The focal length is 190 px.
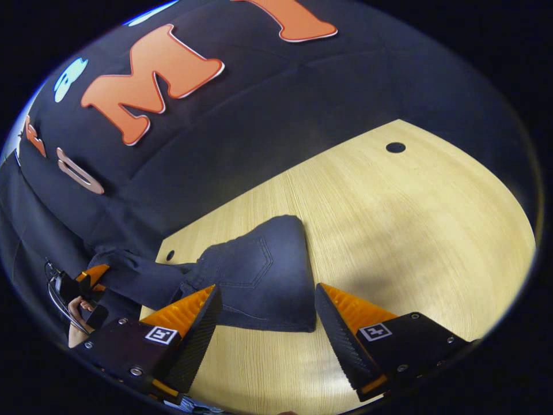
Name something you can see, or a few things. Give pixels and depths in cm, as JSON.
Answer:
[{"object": "pale yellow wooden table", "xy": [412, 230], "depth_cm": 24.5}, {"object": "black cloth wall", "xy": [262, 98], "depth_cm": 37.3}]

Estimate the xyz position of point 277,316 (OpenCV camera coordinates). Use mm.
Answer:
(4, 183, 231)

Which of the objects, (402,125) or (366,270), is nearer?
(366,270)

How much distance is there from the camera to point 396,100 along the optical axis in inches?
15.46

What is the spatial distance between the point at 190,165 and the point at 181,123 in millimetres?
149

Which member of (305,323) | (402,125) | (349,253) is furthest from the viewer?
(402,125)

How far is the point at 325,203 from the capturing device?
397 mm

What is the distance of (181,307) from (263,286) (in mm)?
191

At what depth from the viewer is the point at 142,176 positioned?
1.547 feet

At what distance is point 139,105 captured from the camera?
0.298 metres

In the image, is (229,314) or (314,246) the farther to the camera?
(314,246)

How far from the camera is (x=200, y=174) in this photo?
0.516m

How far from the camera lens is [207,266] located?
38.7 cm

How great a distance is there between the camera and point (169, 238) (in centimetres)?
70.4

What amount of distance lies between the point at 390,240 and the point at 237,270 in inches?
10.93

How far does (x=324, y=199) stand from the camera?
0.405m

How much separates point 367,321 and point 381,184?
1.122 feet

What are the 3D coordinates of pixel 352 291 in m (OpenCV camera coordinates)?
(0.119, 0.146, 0.240)
